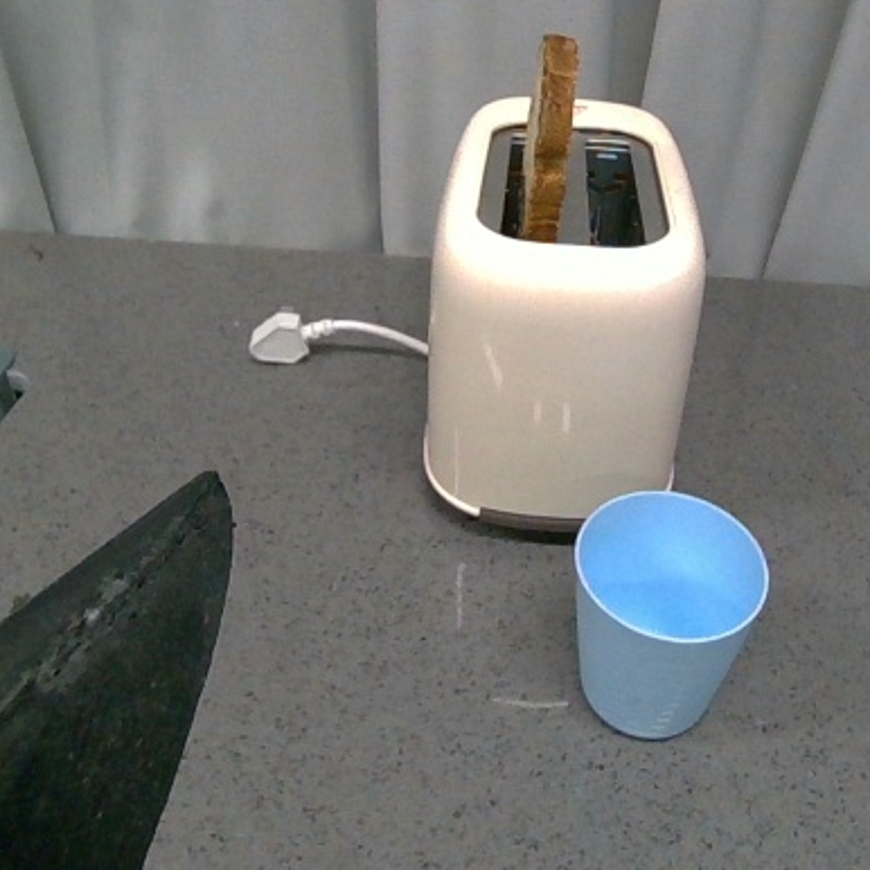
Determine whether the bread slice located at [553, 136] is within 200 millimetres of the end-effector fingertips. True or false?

False.

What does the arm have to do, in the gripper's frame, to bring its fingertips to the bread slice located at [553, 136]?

6 millimetres right, 50 millimetres down, 301 millimetres forward.

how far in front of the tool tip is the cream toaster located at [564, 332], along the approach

Approx. 272 millimetres.

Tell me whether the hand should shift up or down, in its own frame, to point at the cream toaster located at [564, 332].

Down.

